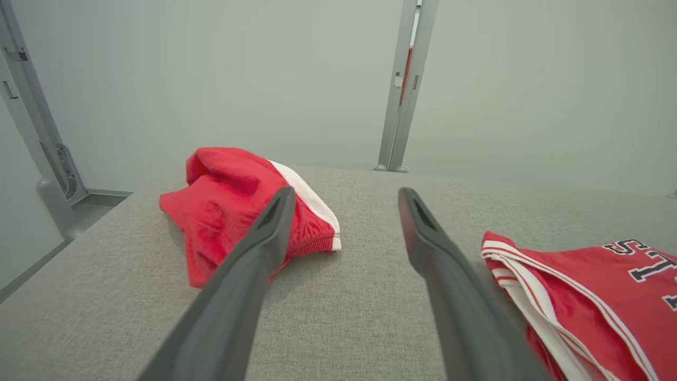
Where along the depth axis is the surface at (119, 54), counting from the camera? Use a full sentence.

Along the camera's viewing axis, the surface at (119, 54) is 0.645 m out.

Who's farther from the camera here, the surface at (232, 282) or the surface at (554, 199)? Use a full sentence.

Of the pair the surface at (232, 282) and the surface at (554, 199), the one farther out is the surface at (554, 199).

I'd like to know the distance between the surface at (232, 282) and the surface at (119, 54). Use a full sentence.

As the crow flies, the surface at (232, 282) to the surface at (119, 54) is 0.875 m.

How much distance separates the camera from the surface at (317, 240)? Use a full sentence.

The camera is separated from the surface at (317, 240) by 0.234 m.

